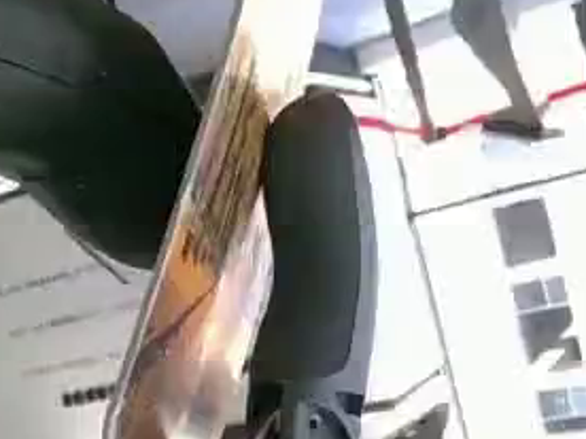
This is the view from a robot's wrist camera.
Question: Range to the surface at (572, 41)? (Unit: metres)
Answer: Relative to the camera, the surface at (572, 41) sits at a depth of 5.507 m.

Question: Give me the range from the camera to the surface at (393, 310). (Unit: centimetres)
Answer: From the viewpoint of this photo, the surface at (393, 310) is 542.0 cm away.

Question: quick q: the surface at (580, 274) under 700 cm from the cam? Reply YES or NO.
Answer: YES

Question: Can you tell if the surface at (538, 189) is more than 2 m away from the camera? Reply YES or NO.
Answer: YES

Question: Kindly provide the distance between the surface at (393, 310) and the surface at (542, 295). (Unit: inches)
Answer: From the surface at (393, 310) to the surface at (542, 295) it is 35.5 in.

